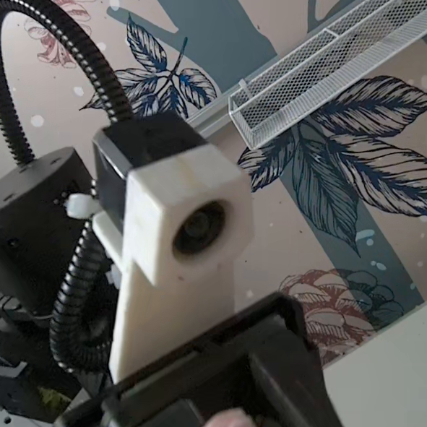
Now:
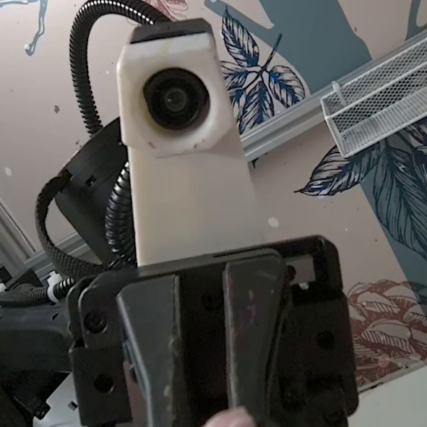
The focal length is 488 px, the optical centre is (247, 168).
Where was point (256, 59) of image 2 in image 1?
[165, 64]
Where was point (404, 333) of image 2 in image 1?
[338, 320]
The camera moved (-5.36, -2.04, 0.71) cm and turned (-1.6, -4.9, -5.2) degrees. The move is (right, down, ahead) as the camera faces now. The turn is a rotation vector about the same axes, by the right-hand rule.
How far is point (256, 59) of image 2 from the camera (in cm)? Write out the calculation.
Match in image 1: (165, 64)
Lens distortion: small, but non-square pixels can throw off triangulation
Depth by eye ≈ 63.8 cm
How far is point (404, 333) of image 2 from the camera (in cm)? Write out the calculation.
Match in image 1: (338, 320)
Lens distortion: small, but non-square pixels can throw off triangulation
Depth by eye ≈ 73.8 cm
